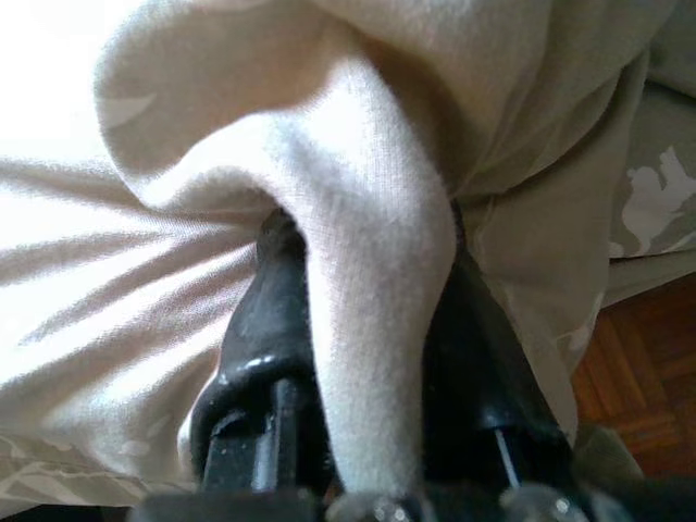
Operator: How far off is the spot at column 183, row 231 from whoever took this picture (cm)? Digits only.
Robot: 8.8
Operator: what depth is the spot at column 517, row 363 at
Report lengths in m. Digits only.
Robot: 0.063
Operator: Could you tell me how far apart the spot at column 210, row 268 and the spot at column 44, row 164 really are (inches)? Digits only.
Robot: 1.6
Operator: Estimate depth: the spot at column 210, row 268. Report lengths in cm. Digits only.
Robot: 8.9
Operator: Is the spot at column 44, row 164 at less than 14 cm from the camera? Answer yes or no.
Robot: yes
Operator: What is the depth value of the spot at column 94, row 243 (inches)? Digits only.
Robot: 3.6
